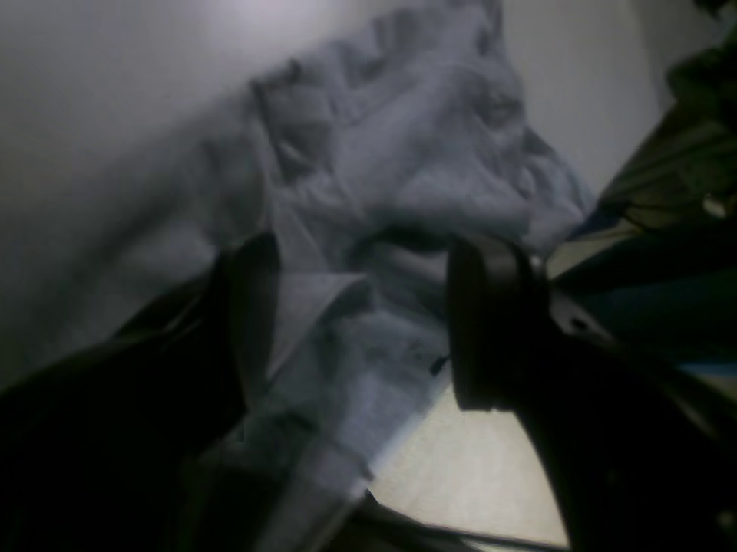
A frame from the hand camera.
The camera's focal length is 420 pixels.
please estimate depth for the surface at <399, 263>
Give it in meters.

0.221 m

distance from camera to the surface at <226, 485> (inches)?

6.7 in

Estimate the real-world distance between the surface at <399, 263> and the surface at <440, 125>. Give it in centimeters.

8.7 cm

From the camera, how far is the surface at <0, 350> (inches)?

5.6 in

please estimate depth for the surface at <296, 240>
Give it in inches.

7.5 in

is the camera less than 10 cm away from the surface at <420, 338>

no

